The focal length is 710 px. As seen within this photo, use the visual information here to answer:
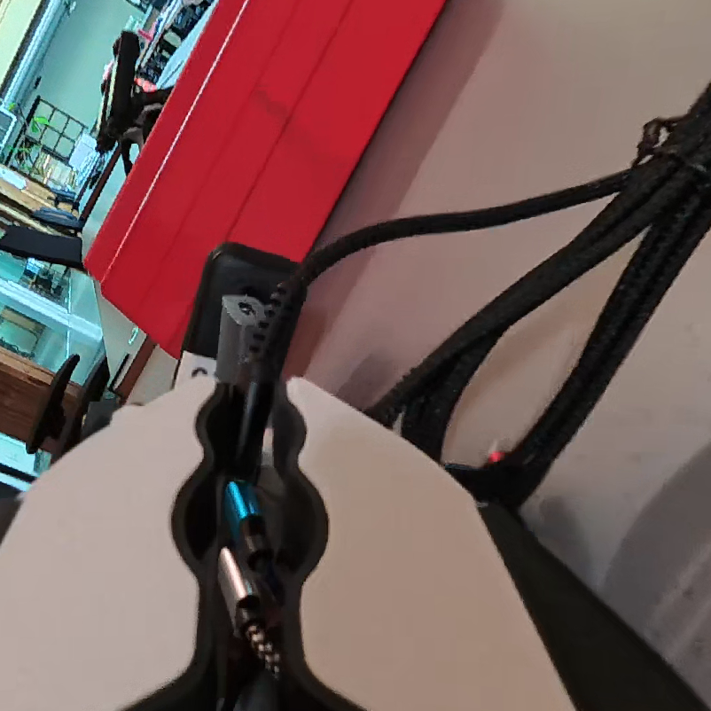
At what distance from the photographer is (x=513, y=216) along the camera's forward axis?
171 millimetres

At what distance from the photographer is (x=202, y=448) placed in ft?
0.342

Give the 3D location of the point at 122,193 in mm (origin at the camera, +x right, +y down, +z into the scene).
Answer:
(-193, -127, 569)

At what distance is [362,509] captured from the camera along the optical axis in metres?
0.095

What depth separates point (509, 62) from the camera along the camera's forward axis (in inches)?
13.84

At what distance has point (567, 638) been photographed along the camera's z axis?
0.079 metres

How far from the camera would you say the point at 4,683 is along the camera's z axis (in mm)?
64

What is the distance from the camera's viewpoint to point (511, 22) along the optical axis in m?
0.370

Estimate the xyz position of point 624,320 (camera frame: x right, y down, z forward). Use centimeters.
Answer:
(5.1, -0.5, 15.3)

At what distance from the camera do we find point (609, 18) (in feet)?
0.978

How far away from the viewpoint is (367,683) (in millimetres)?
70
